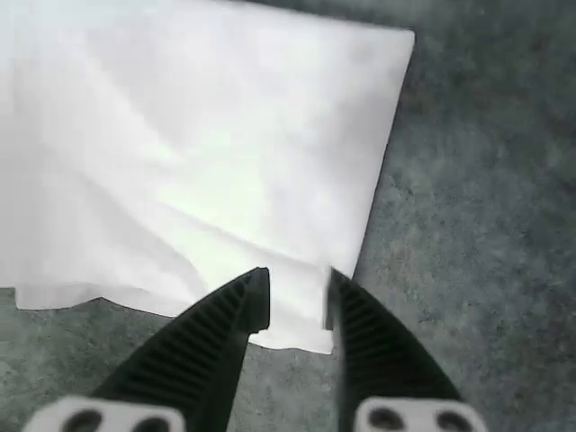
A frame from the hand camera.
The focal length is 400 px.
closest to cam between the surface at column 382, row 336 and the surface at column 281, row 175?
the surface at column 382, row 336
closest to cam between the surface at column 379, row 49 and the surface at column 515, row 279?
the surface at column 379, row 49
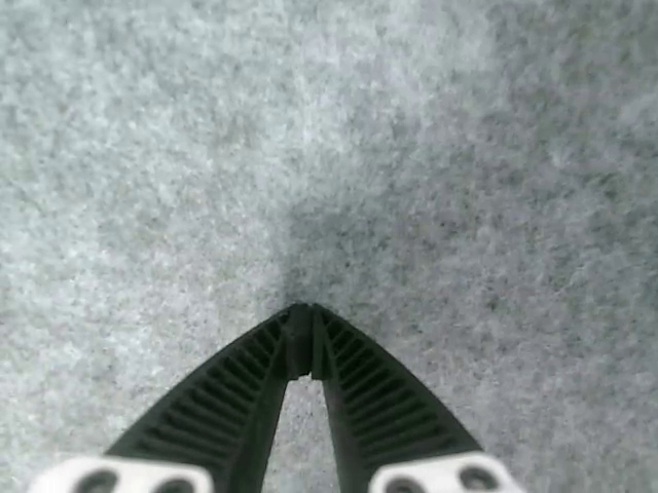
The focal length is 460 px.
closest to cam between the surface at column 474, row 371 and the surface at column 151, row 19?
the surface at column 151, row 19
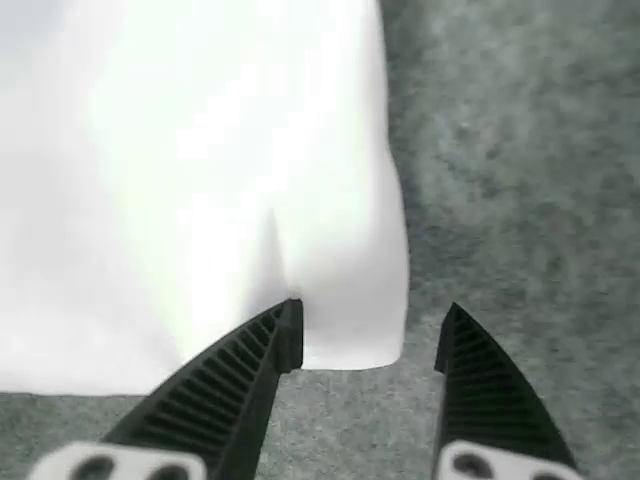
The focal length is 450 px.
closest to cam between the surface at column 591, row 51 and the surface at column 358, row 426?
the surface at column 591, row 51
